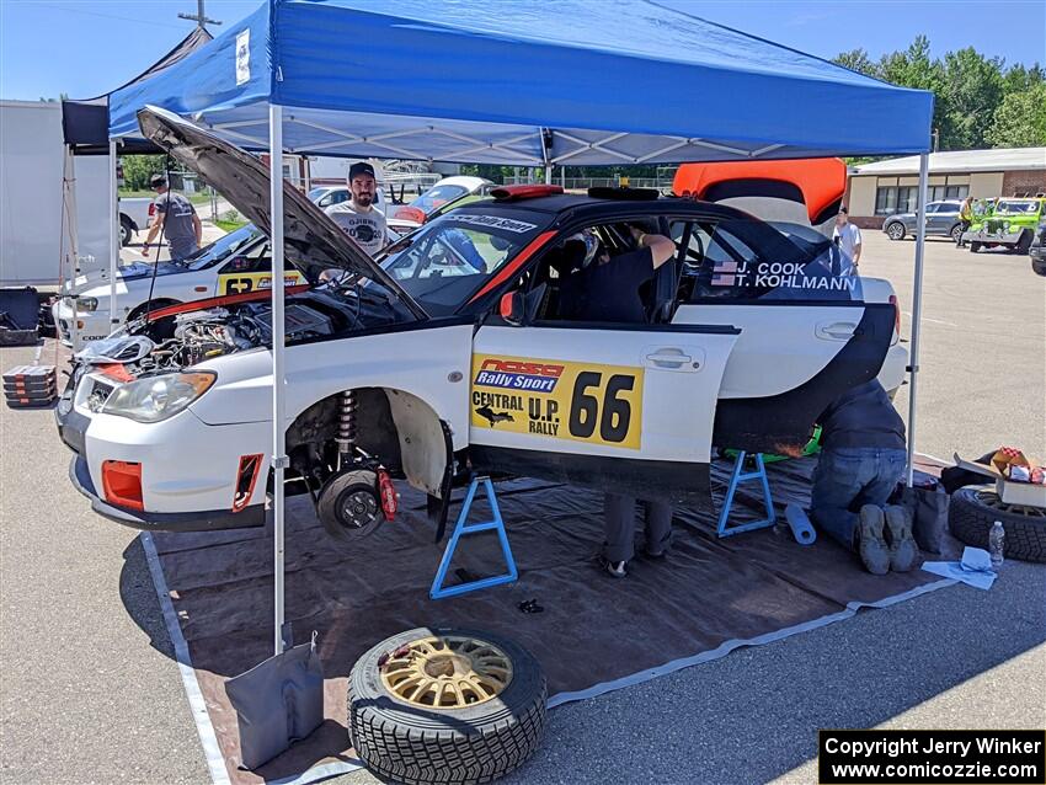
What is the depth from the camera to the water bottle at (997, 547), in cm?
475.8
